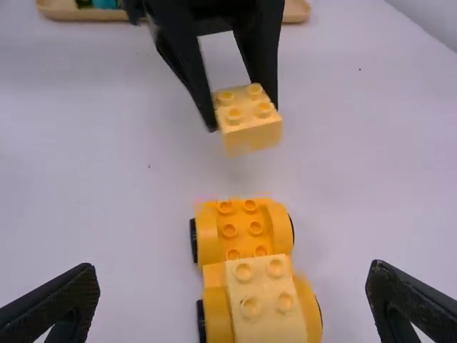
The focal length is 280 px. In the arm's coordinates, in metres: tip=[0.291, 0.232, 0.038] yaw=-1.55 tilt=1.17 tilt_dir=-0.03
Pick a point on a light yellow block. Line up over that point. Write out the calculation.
Light yellow block: pixel (265, 307)
Going straight down, the gripper lands at: (221, 312)
Error right in the picture ≈ 0.020 m
Error up in the picture ≈ 0.001 m
Picture right, in the arm's axes = (cos(yaw), sin(yaw)) = (cos(-1.55), sin(-1.55)) = (0.021, -1.000)
Picture up, in the arm's axes = (-sin(yaw), cos(yaw)) = (1.000, 0.021)
Move = error right · picture right + error up · picture up = 0.020 · (0.021, -1.000) + 0.001 · (1.000, 0.021) = (0.001, -0.020) m
Target = tip + move = (0.291, 0.232) + (0.001, -0.020) = (0.292, 0.212) m
Length of the move = √(0.001² + (-0.020)²) = 0.02002 m
Lined up before moving (within 0.02 m)? 0.02002 ≥ 0.02, so no
